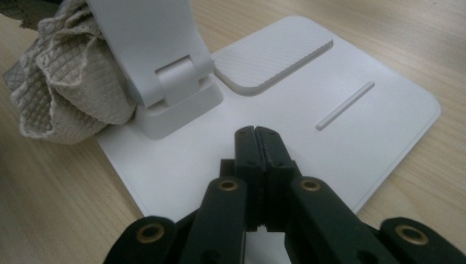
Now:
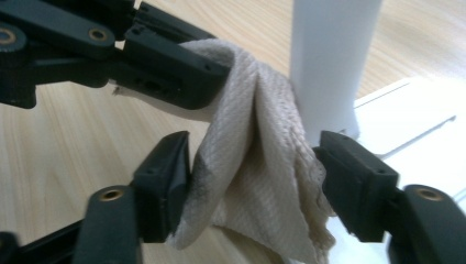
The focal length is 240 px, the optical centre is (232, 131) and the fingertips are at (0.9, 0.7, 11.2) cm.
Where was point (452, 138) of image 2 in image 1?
[331, 63]
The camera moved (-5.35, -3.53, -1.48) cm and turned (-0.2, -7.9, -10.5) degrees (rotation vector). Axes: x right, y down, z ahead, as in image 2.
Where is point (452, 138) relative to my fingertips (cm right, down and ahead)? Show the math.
In image 1: (331, 63)
Lens distortion: small
Without the rotation = (331, 63) rotated by (0.2, 7.9, 10.5) degrees = (384, 81)
Shift in x = 384 - 452 = -68 px
Pixels from centre = 384 - 232 = 152 px
Depth = (focal length * move right - pixels from centre * move ahead) / shift = (240 * (-5.35) - 152 * (-1.48)) / (-68) = (-1284 - (-224.96)) / (-68) = -1059.04 / (-68) = 15.6 cm
Right of the camera = (x - centre x) * depth / focal length = (452 - 232) * 15.6 / 240 = 14.3 cm
Down from the camera = (y - centre y) * depth / focal length = (138 - 131) * 15.6 / 240 = 0.5 cm
Offset = (right, down, depth) - fingertips = (14.3, 0.5, 15.6) - (0.9, 0.7, 11.2) = (13.4, -0.2, 4.4) cm
Would closing now pinch that exact spot? no
